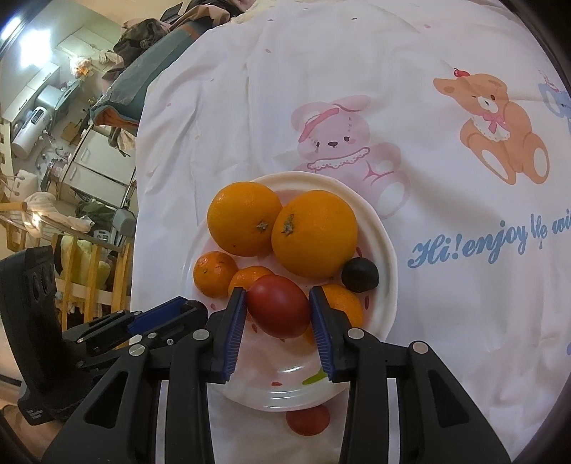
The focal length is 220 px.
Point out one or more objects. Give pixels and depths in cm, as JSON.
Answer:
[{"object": "red fruit", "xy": [307, 421], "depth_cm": 11.5}, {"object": "plate", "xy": [387, 246], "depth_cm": 12.8}, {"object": "red tomato", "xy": [279, 307], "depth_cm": 10.6}]

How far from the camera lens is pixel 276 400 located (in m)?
0.127

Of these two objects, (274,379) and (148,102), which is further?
(148,102)

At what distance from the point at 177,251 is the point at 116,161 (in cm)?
250.0

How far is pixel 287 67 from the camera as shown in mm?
250

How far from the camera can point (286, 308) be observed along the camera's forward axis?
105 millimetres

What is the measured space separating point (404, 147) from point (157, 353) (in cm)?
20.5

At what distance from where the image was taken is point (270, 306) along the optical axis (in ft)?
0.349

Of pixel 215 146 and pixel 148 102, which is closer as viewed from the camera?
pixel 215 146

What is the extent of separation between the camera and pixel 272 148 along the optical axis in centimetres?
22.4

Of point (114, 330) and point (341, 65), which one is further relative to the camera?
point (341, 65)

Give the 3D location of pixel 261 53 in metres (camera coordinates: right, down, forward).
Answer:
(-0.024, -0.282, 0.248)

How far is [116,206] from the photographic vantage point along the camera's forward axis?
1855 millimetres

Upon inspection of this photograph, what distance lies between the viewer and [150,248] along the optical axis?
0.259 m

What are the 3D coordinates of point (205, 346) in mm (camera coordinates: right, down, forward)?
(-26, 40, 71)

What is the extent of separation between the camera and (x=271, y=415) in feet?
0.471

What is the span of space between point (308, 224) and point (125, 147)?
2.673 ft

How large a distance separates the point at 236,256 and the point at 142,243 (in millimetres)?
170
